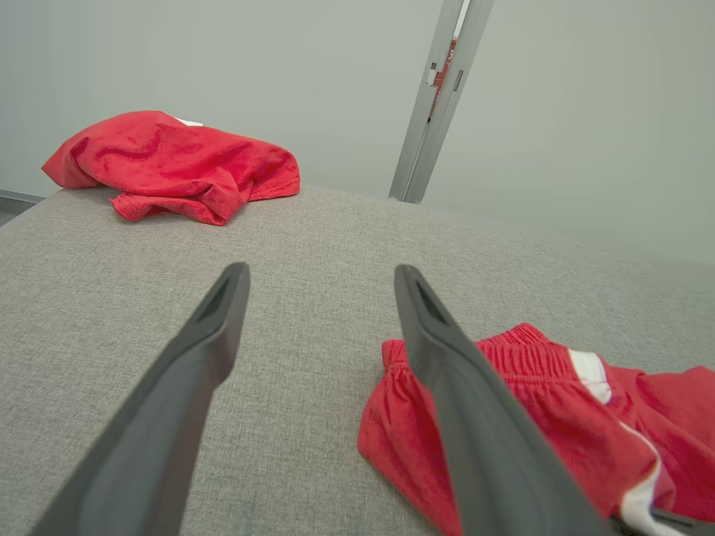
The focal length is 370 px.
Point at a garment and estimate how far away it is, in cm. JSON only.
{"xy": [182, 168], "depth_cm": 36.5}
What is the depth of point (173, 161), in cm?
36.8
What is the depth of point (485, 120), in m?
0.68
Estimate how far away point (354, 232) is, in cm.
35.8
